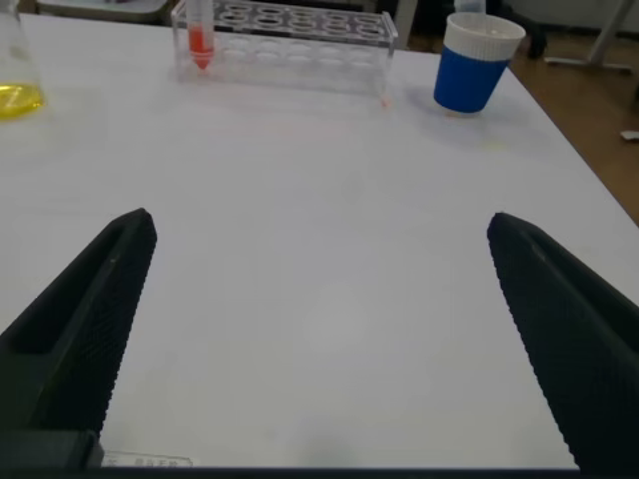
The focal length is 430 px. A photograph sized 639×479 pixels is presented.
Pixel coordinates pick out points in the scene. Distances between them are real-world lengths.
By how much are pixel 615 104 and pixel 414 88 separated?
2.481 meters

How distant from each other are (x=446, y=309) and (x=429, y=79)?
0.379 metres

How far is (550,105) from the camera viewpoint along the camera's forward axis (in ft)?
7.692

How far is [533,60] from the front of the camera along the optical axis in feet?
9.245

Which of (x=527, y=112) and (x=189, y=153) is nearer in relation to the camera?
(x=189, y=153)

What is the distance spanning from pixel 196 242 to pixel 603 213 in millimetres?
353

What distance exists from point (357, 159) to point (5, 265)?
11.73 inches

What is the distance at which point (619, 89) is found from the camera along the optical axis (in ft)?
8.562

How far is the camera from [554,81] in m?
2.589

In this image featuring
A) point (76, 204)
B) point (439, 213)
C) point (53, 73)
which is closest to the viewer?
point (76, 204)

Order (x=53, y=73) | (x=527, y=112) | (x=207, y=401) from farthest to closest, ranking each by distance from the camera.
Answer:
1. (x=527, y=112)
2. (x=53, y=73)
3. (x=207, y=401)

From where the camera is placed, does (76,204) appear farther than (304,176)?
No

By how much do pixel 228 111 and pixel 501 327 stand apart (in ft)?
1.094

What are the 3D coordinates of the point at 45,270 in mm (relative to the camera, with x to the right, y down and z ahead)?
(-182, 21, 273)

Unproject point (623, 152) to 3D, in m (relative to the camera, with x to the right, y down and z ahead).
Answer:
(1.377, -0.395, 2.050)

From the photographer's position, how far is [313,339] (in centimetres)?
26.4

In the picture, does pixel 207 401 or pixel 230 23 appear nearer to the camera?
pixel 207 401

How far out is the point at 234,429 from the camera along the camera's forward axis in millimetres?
219

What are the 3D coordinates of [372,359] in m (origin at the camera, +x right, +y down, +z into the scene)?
(0.031, 0.072, 0.260)

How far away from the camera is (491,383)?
10.23 inches

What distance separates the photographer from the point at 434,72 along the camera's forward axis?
0.588 metres

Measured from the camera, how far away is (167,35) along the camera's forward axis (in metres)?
0.583

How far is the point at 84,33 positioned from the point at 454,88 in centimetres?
48.4
